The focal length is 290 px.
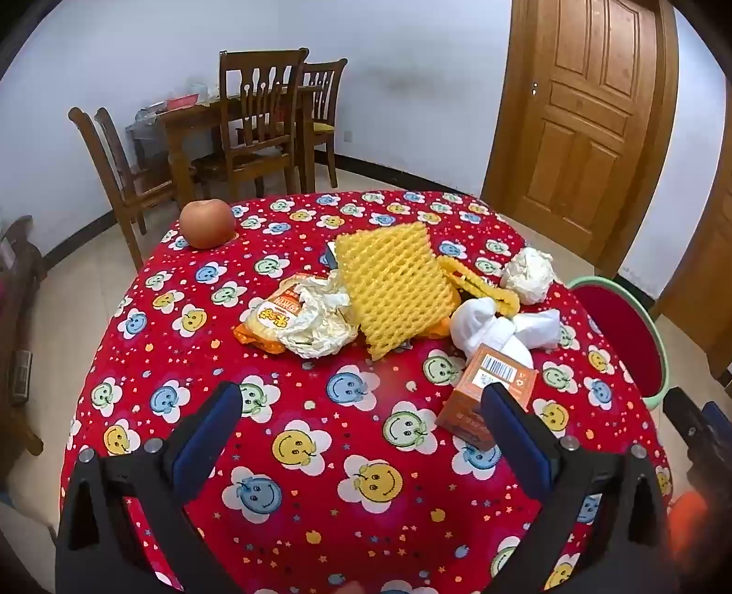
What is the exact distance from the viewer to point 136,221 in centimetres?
153.3

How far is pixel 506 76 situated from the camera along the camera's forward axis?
105.4cm

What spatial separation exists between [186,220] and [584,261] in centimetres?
202.2

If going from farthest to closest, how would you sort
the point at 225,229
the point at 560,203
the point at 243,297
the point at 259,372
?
the point at 560,203
the point at 225,229
the point at 243,297
the point at 259,372

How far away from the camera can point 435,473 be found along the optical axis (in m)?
0.151

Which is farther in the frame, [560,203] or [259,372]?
[560,203]

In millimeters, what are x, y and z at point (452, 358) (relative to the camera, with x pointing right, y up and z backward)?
(71, -50, -223)

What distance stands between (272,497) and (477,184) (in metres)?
1.822

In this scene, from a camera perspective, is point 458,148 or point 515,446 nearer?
point 515,446

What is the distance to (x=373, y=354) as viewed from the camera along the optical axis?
0.192m

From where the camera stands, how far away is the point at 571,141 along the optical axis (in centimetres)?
117.5

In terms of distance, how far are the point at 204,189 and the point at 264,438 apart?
4.948 feet

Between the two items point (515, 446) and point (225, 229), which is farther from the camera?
point (225, 229)

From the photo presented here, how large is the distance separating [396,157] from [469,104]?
26.52 inches

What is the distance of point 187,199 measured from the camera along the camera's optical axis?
990 millimetres

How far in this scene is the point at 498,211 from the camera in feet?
5.667

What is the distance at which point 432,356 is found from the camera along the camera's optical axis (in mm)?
221

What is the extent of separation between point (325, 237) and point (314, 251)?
3.4 centimetres

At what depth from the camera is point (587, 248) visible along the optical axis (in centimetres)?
141.4

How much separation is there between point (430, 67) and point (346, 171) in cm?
107.9

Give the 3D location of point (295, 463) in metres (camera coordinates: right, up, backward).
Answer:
(-0.044, -0.104, -0.153)

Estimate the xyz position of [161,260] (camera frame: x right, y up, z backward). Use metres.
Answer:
(-0.273, 0.050, -0.308)

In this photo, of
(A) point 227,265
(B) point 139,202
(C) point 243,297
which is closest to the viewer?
(C) point 243,297
